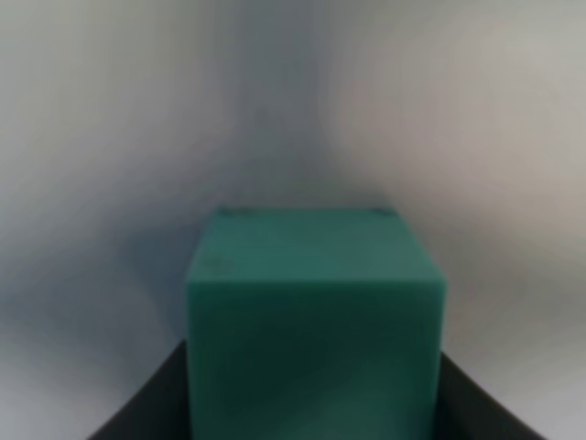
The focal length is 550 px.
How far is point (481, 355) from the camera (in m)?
0.128
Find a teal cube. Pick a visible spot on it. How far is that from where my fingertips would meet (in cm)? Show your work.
Where the fingertips would meet: pixel (313, 358), depth ≈ 12.4 cm
Teal cube: pixel (316, 311), depth ≈ 8.7 cm
Forward = object depth - fingertip depth = 8.7 - 12.4 = -3.7 cm
Right of the fingertips ≈ -0.1 cm
Down from the fingertips ≈ -1.6 cm
Straight-line distance = sqrt(forward^2 + right^2 + down^2) = sqrt((-3.7)^2 + (-0.1)^2 + (-1.6)^2) = 4.0 cm
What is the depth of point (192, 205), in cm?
11.5
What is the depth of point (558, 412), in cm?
13.3
